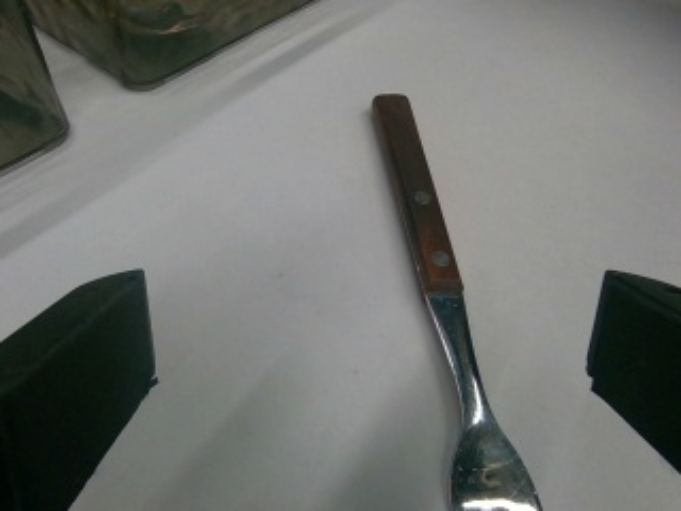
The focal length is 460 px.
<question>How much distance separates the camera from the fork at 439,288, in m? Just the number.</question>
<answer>0.147</answer>
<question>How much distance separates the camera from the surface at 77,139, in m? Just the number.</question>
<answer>0.173</answer>
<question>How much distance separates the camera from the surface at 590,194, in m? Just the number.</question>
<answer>0.196</answer>
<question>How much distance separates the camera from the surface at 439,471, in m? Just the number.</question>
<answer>0.123</answer>
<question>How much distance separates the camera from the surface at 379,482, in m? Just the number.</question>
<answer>0.119</answer>
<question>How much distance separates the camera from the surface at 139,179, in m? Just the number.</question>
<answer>0.165</answer>
